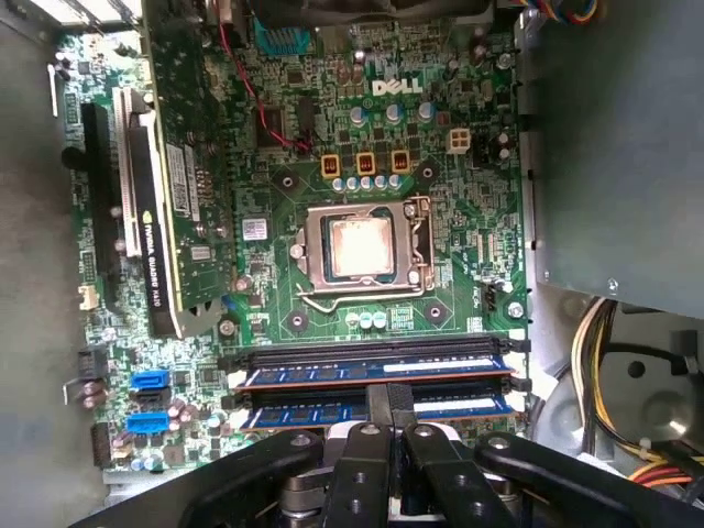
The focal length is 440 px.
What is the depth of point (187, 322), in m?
0.18
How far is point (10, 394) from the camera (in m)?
0.19
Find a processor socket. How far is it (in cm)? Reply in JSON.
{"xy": [353, 248], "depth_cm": 23.0}
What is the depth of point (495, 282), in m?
0.23
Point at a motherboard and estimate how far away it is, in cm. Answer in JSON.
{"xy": [333, 208], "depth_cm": 23.0}
